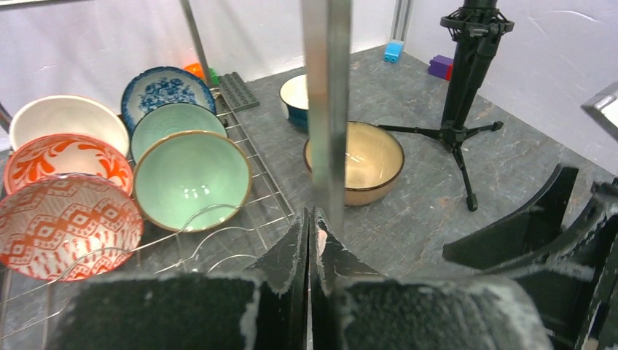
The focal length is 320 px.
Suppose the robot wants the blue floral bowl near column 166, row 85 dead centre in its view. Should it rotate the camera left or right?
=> Left.
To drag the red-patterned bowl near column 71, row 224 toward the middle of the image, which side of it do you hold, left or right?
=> Right.
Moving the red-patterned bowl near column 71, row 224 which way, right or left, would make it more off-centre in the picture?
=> Left.
